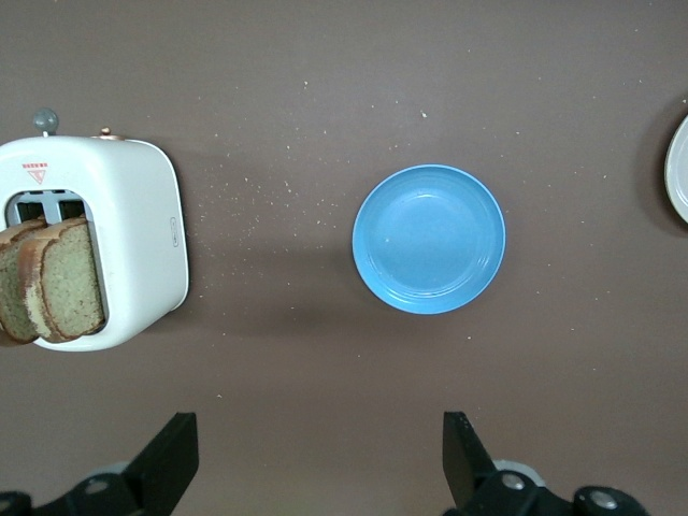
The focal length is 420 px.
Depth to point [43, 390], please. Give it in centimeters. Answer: Estimated at 62.9 cm.
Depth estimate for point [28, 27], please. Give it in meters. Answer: It's roughly 0.516 m from the lens.
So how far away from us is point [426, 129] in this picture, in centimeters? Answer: It's 53.4 cm away.
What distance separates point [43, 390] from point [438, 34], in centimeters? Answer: approx 75.5 cm
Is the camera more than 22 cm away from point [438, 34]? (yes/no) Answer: Yes
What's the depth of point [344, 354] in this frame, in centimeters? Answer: Point [344, 354] sits about 60.6 cm away.
